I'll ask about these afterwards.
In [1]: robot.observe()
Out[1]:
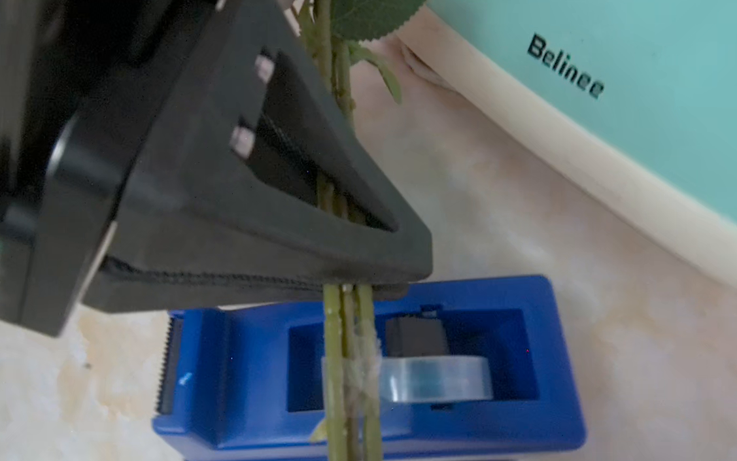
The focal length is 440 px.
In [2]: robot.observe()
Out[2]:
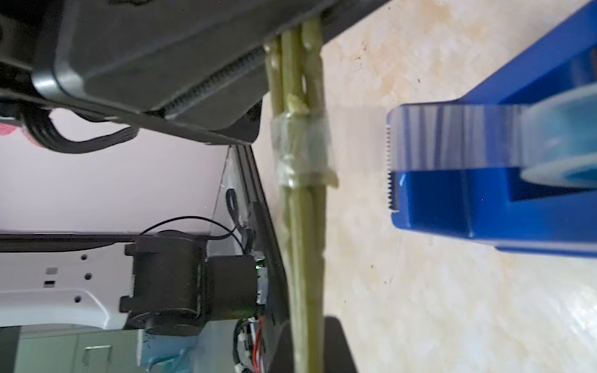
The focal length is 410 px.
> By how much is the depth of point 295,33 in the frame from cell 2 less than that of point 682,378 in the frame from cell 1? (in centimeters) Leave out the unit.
14.5
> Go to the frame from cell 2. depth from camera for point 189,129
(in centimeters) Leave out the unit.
12.5
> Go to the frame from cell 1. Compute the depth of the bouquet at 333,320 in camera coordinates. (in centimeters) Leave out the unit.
10.8
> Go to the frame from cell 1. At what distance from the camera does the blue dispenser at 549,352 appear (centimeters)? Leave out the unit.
16.0
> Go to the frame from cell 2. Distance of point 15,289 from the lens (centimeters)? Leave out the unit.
37.6
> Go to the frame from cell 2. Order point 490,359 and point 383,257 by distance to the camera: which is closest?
point 490,359
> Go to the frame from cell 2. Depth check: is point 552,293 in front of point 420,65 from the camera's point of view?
yes
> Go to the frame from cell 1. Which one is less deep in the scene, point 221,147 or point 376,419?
point 221,147
